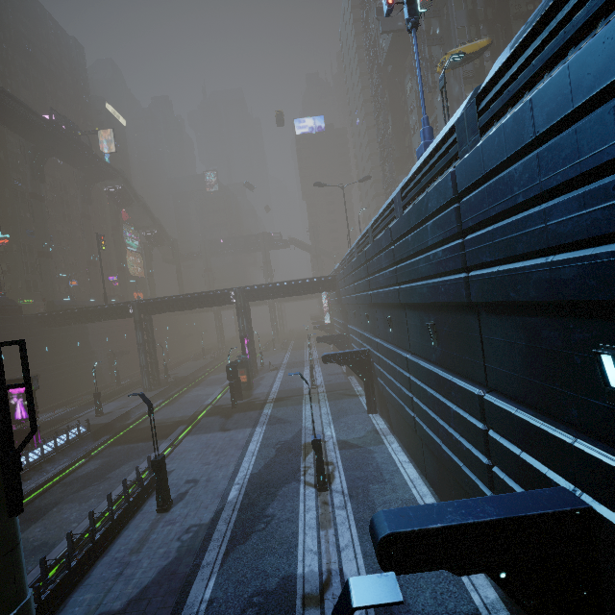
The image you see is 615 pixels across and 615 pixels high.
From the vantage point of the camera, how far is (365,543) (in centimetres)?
1110

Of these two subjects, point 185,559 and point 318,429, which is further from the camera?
point 318,429

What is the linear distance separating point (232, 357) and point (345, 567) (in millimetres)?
62278

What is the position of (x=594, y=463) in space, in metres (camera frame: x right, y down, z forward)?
(4.60, 2.50, 4.93)

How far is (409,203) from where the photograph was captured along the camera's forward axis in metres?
12.9

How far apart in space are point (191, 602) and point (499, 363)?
1166 cm

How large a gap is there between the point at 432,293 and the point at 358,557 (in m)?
9.36

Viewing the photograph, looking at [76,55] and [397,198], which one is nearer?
[397,198]

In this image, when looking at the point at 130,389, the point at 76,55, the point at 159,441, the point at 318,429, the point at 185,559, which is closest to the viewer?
the point at 185,559

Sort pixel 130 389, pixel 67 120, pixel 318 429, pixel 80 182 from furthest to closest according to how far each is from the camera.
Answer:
pixel 80 182
pixel 67 120
pixel 130 389
pixel 318 429

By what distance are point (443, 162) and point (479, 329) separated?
5.15 m

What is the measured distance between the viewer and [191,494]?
51.3 feet

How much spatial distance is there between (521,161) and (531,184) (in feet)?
1.78

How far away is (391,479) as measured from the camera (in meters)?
14.8

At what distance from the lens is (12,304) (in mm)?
37406

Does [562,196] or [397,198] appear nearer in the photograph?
[562,196]

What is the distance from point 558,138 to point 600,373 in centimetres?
370

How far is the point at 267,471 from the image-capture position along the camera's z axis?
55.5 feet

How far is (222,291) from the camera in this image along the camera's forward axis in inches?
1709

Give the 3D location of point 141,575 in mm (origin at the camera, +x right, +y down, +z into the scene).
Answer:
(-5917, 9553, 10977)

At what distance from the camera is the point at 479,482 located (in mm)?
8867

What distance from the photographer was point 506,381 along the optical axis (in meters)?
7.27

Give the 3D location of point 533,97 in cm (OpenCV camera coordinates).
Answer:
(382, -354, 519)
